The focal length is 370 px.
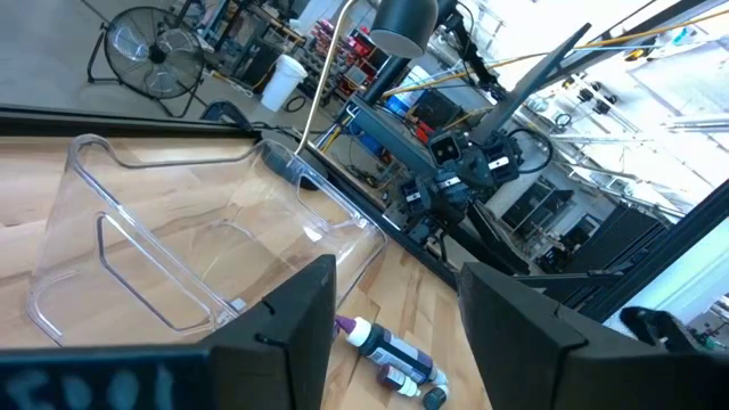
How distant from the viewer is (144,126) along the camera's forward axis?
45.3cm

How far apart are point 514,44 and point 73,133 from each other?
420.3 cm

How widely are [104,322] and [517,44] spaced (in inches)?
169.46

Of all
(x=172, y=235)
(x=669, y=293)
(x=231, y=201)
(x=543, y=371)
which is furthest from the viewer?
(x=669, y=293)

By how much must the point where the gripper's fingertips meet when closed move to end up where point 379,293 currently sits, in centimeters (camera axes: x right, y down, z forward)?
(0.8, 10.5, 43.1)

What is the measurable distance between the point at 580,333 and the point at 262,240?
42.0 cm

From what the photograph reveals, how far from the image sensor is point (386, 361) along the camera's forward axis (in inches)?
14.98

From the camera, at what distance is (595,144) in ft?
13.471

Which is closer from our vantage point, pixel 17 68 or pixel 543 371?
pixel 543 371

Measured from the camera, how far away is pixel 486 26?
395.3cm

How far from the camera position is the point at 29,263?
9.71 inches

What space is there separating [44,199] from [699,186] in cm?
490.8

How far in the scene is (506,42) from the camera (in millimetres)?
3844

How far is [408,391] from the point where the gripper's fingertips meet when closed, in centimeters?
32.5

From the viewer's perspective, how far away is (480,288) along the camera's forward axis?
0.294 ft

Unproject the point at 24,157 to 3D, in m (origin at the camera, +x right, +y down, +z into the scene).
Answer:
(-0.296, -0.044, 0.315)

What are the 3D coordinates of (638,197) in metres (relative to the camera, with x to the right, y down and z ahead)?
(2.932, -0.120, 3.952)

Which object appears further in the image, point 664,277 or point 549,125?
point 549,125

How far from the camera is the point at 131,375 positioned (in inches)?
1.37

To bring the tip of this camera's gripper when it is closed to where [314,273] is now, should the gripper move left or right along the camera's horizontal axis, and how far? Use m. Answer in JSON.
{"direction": "left", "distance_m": 0.023}

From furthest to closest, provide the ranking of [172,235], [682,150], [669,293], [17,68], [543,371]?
[682,150], [17,68], [669,293], [172,235], [543,371]

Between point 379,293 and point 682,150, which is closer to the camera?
point 379,293

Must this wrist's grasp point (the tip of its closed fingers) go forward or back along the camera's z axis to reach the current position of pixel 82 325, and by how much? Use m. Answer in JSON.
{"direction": "forward", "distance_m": 0.127}

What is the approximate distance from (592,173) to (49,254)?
4677mm

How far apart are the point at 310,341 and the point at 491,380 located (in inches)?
1.74

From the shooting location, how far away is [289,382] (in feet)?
0.194

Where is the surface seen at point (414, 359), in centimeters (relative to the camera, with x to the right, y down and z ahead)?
(4.9, 15.8, 38.6)
